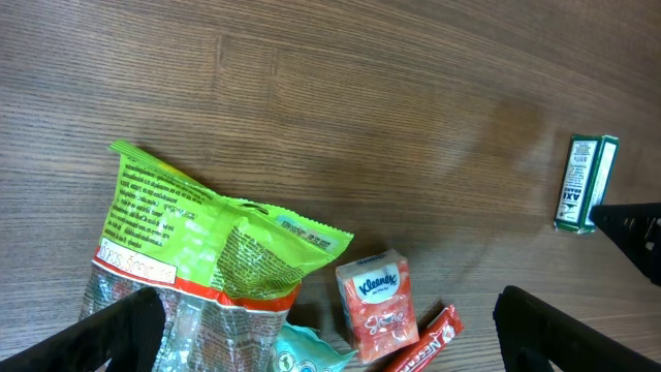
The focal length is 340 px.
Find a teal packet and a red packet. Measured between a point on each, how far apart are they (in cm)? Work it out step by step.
Teal packet: at (304, 354), depth ≈ 23.2 cm
Red packet: at (373, 278), depth ≈ 24.3 cm
Offset in the image plane ≈ 7.0 cm
Depth offset = 24.3 - 23.2 = 1.1 cm
Straight-line distance = √(offset in the image plane² + depth offset²) = √(7.0² + 1.1²) = 7.1 cm
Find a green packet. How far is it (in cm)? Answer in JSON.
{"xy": [225, 251], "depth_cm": 18.6}
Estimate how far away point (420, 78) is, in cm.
27.3
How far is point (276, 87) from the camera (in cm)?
23.1
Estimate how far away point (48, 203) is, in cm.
19.0
